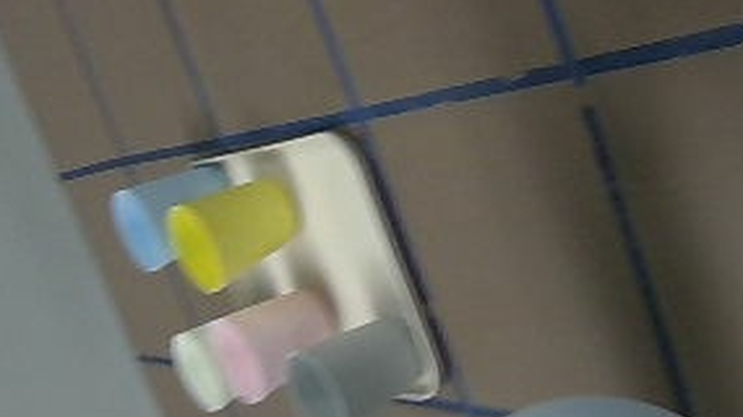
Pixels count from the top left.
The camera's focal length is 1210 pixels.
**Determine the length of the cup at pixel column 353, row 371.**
10.5 centimetres

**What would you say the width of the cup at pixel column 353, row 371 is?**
6.2 centimetres

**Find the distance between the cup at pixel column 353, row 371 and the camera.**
88.4 centimetres

